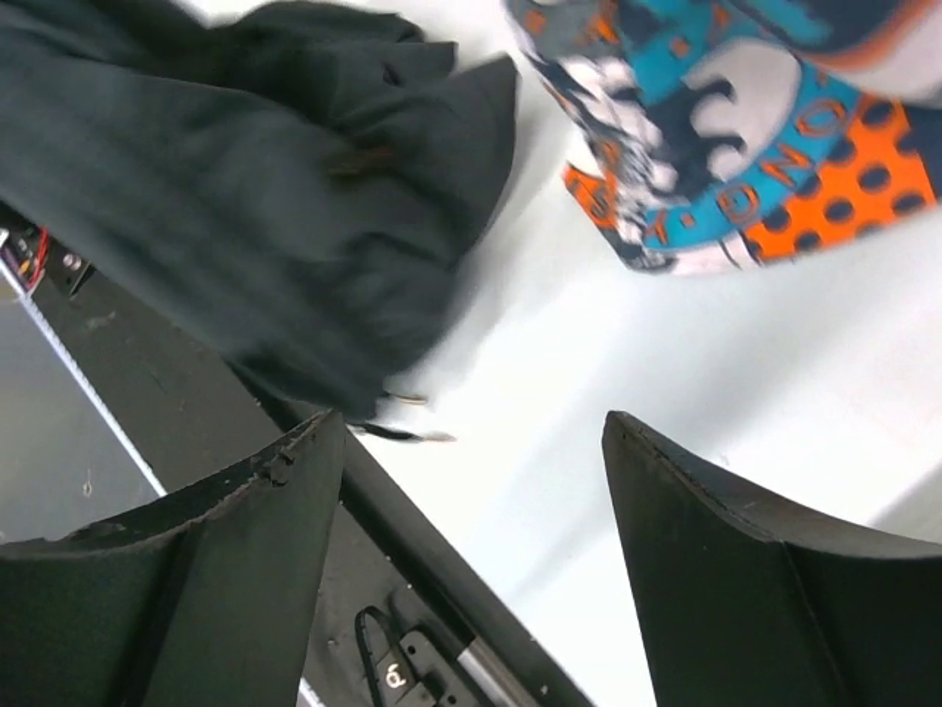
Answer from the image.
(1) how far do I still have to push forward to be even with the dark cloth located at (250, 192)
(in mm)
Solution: 162 mm
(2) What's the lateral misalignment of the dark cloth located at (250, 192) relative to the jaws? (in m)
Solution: left: 0.112 m
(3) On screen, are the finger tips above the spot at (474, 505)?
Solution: yes
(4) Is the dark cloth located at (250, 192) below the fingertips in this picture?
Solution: no
